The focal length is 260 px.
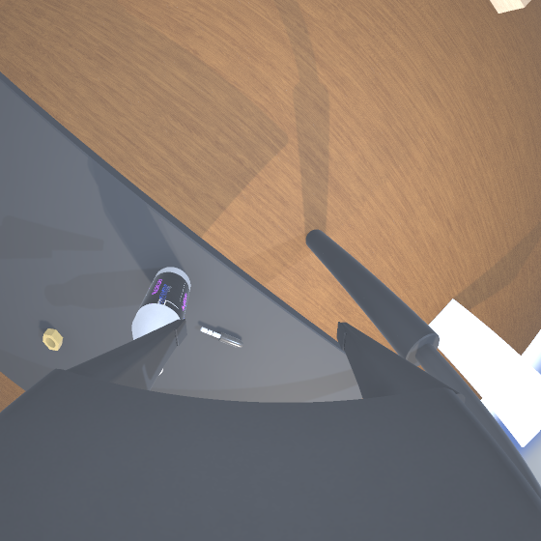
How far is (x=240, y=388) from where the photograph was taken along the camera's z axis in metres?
0.412

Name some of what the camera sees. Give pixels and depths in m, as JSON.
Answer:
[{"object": "bottle", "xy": [162, 301], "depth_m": 0.230}, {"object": "nut", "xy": [53, 335], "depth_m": 0.295}, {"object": "plug", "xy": [224, 338], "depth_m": 0.345}]

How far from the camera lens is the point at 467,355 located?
3.677 feet

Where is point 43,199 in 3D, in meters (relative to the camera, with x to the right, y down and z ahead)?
(-0.292, -0.091, 0.230)

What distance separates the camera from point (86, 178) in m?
0.235

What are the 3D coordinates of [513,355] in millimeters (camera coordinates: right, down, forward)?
(1305, 454, 881)

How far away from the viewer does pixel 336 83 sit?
2.650 ft

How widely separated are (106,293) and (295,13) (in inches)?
45.49

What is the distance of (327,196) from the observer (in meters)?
1.006

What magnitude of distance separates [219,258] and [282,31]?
98.7 centimetres

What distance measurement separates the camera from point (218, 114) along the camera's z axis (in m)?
0.805

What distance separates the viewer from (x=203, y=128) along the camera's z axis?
817 millimetres

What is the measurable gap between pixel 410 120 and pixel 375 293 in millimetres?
888

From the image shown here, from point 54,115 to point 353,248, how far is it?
4.774 feet

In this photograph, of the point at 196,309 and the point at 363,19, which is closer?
the point at 196,309

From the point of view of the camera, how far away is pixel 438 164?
1013mm

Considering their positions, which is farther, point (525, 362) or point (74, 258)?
point (525, 362)
